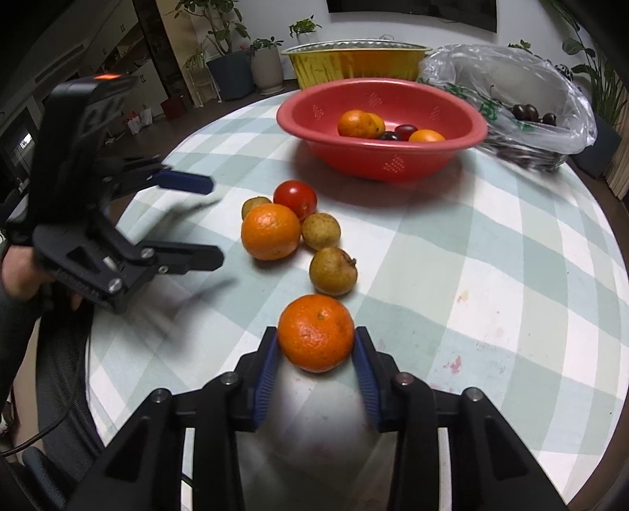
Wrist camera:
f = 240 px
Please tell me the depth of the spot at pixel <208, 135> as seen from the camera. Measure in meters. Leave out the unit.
0.325
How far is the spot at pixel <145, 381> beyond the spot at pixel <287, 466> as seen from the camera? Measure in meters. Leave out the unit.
0.035
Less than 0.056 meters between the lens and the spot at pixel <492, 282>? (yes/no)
No.
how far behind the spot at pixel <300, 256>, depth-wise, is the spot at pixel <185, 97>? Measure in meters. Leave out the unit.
1.846
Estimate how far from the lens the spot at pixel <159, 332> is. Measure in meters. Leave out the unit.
0.148
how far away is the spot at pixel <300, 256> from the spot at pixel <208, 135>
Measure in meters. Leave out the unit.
0.319
